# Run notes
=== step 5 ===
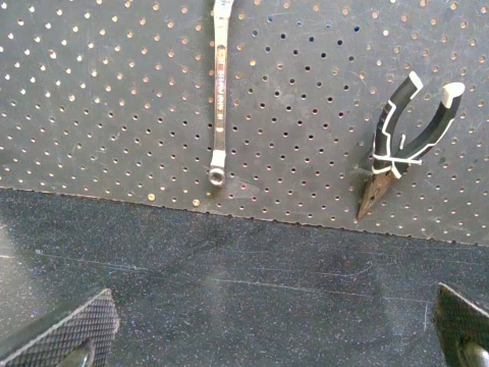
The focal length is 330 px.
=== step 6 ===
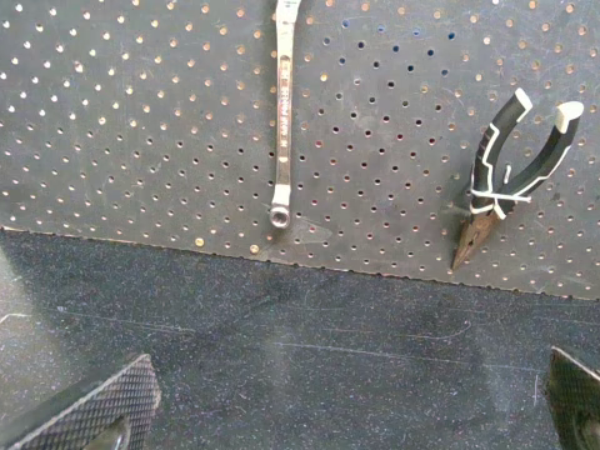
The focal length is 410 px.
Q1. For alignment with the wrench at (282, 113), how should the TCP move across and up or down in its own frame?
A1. Left 6.0 centimetres, then up 1.3 centimetres.

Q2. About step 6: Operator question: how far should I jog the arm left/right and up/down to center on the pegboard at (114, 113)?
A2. Left 20.5 centimetres, then up 0.9 centimetres.

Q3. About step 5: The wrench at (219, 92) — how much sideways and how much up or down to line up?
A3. Left 6.0 centimetres, then up 1.3 centimetres.

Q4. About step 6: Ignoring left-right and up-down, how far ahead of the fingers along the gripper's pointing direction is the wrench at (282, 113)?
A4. 24.2 centimetres.

